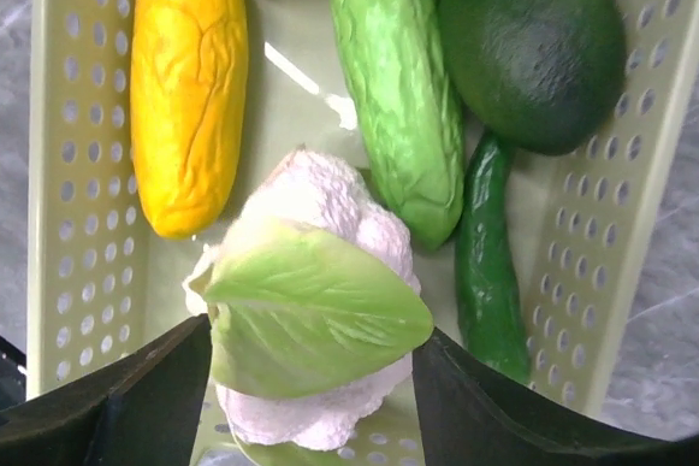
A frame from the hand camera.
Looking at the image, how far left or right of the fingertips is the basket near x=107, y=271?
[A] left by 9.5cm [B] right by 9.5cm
A
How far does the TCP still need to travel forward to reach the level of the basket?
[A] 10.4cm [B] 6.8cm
B
